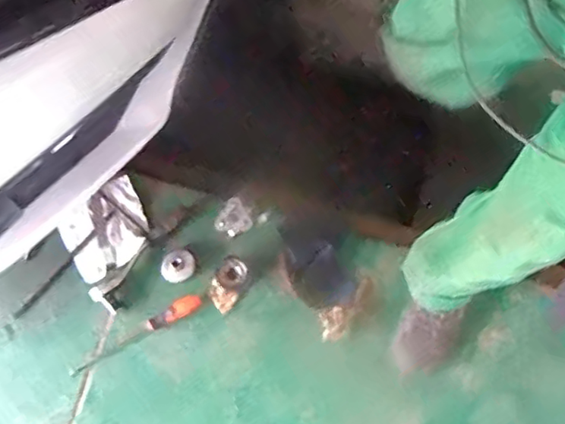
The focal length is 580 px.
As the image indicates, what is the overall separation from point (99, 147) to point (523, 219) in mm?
694

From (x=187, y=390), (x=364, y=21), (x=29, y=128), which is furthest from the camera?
(x=364, y=21)

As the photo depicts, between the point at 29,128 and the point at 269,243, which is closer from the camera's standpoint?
the point at 29,128

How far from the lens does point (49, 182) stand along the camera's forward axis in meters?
0.96

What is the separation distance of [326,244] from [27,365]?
2.038 ft

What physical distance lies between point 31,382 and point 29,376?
12 millimetres

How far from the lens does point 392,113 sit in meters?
1.22

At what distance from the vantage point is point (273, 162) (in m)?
1.23

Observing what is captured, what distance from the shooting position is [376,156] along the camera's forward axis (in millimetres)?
1219

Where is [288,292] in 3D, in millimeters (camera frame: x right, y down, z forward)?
(14, 161, 1179)

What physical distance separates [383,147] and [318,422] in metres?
0.56

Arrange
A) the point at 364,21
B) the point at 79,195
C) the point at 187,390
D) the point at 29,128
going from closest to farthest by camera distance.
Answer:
the point at 29,128 → the point at 79,195 → the point at 187,390 → the point at 364,21

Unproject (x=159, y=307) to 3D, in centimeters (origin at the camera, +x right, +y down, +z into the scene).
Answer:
(-23.8, 18.5, 115.5)

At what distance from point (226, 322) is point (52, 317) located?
1.129 ft

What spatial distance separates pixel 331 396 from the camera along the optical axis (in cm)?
113.6

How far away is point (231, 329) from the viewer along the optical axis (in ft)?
3.78

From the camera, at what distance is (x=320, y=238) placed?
1.19m

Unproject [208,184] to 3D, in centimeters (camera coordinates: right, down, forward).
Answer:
(-15.7, -6.0, 124.4)

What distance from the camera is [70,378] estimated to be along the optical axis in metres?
1.15

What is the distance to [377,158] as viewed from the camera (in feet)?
4.00

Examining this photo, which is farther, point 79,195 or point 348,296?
point 348,296

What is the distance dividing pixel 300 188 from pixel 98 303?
46.6cm

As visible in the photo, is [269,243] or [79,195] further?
[269,243]
